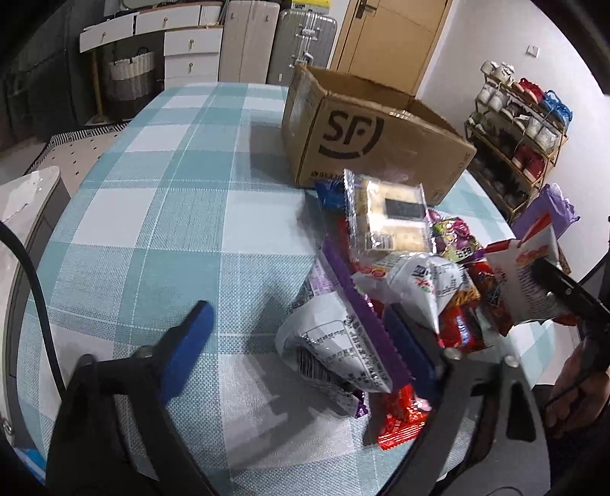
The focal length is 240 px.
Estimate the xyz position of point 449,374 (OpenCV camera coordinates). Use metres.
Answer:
(0.049, 0.043, 0.055)

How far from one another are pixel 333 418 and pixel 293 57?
1842 mm

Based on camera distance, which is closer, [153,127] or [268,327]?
[268,327]

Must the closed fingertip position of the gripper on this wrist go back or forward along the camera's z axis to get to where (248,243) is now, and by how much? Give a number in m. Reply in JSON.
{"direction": "forward", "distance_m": 0.101}

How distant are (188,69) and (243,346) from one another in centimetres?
184.3

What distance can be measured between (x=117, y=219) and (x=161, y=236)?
0.229 feet

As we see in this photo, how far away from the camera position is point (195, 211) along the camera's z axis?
24.2 cm

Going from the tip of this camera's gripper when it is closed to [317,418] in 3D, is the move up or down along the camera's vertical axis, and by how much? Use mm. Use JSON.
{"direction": "down", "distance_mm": 99}

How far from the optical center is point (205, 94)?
470 millimetres

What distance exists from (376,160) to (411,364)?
23.3cm

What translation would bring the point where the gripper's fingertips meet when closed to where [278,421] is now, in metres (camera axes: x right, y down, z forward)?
(-0.015, 0.096, 0.002)

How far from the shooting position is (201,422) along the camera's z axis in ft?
0.391

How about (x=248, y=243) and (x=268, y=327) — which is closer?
(x=268, y=327)

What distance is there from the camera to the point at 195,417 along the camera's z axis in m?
0.121

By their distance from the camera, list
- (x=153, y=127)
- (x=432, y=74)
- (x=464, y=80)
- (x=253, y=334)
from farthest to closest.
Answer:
(x=432, y=74)
(x=464, y=80)
(x=153, y=127)
(x=253, y=334)

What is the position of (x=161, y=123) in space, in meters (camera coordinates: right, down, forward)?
(-0.268, -0.228, 0.356)

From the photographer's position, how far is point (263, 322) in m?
0.182

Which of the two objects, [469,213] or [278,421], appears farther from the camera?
[469,213]

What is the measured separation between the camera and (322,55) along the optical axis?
1.303m

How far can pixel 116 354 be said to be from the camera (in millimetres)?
131

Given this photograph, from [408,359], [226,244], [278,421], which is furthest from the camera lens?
[226,244]

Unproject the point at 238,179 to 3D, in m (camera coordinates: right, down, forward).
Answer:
(-0.079, -0.079, 0.290)

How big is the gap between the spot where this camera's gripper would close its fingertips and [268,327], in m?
0.066

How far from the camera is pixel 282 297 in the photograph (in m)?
0.201

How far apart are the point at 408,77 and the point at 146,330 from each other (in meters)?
3.061

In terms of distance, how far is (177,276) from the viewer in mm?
191

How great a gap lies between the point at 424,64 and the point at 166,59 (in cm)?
267.3
